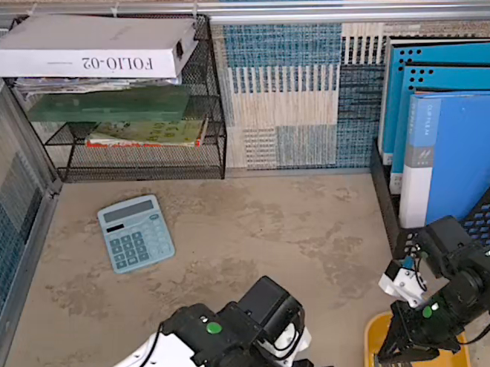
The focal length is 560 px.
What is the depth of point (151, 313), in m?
1.016
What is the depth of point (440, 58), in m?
1.006
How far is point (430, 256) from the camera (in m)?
0.724
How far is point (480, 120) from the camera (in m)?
0.931
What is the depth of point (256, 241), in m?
1.121
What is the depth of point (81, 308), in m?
1.025
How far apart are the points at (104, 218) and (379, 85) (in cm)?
60.3
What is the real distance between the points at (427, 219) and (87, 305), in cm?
64.0
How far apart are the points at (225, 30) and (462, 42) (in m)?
0.432
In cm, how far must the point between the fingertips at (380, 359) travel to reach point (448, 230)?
22.9
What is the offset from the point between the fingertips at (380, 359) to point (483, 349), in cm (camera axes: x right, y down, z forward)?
19.8, 1.8, 14.7
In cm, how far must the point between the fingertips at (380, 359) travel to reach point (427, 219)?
31.7
